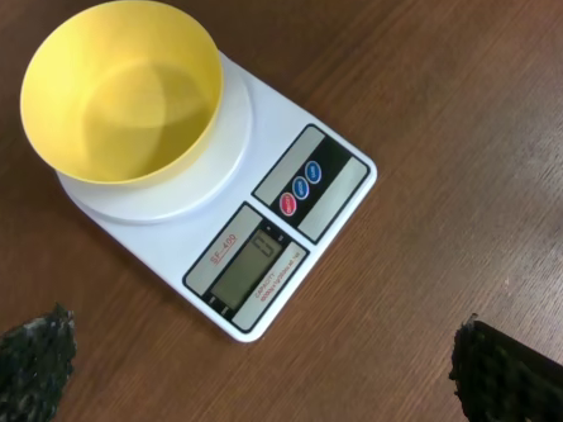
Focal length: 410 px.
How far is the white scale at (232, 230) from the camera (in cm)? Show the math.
Real size ~ 15.2 cm
Edges: (150, 268), (284, 97)
Size in the image = sqrt((284 - 150)**2 + (268 - 97)**2) = 217 px
Distance = focal length * real size / size in the image = 410 * 15.2 / 217 = 28.7 cm
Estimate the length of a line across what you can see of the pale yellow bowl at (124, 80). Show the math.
Real size ~ 11.4 cm
Edges: (117, 183), (127, 0)
Size in the image = sqrt((127 - 117)**2 + (183 - 0)**2) = 183 px
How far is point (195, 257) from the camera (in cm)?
27.0
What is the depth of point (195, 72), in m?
0.280
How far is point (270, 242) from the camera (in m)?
0.275
